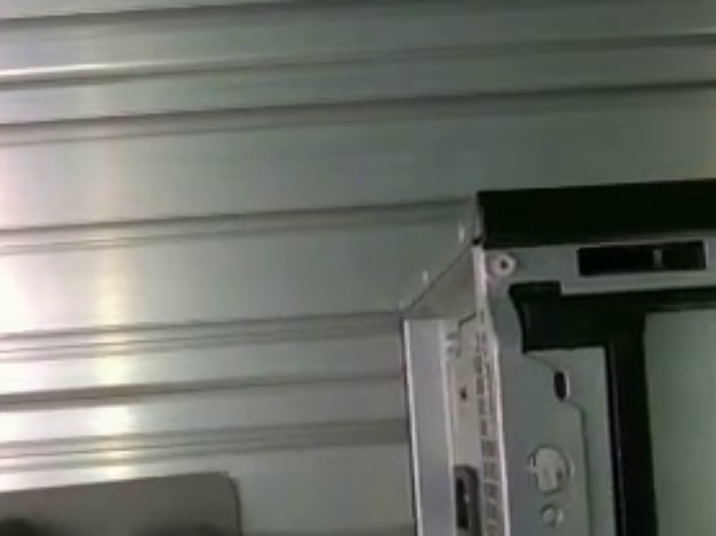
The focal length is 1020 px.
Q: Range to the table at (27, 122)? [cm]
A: roughly 38.4 cm
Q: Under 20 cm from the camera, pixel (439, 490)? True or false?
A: false
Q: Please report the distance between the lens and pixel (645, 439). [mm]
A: roughly 206 mm
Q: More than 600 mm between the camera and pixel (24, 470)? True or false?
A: false
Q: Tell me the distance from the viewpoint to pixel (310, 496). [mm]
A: roughly 367 mm
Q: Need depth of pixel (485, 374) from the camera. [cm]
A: roughly 21.2 cm
